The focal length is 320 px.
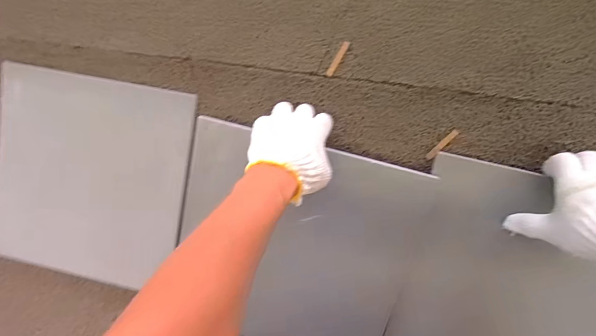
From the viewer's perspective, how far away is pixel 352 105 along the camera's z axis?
0.431 metres

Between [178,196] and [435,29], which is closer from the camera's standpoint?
[435,29]

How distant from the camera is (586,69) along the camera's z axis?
399 millimetres

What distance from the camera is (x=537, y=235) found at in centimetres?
34.3

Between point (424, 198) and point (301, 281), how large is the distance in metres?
0.261

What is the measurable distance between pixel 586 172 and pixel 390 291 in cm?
31.1

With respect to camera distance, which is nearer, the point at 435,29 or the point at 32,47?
the point at 435,29

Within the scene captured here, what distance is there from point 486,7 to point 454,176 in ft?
0.729

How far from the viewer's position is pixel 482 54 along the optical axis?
408 mm

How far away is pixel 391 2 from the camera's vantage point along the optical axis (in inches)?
16.39

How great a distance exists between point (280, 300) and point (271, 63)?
0.407 meters

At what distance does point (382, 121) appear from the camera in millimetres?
428

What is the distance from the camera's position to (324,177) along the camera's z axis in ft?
1.121

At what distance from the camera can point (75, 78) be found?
0.476 meters

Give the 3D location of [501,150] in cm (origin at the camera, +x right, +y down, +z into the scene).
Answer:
(26.4, -2.3, 41.6)

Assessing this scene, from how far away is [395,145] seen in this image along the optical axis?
0.430m

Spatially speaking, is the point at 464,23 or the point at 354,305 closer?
the point at 464,23

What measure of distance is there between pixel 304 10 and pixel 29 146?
1.495ft

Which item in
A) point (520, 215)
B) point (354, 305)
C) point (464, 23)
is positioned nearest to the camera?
point (520, 215)

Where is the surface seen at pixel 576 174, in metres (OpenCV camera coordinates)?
(0.291, 0.006, 0.335)

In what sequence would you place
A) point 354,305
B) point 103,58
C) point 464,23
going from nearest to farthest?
point 464,23 → point 103,58 → point 354,305

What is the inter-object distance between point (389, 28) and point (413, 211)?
27.7cm

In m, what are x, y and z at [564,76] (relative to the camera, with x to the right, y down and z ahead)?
(0.333, -0.114, 0.401)
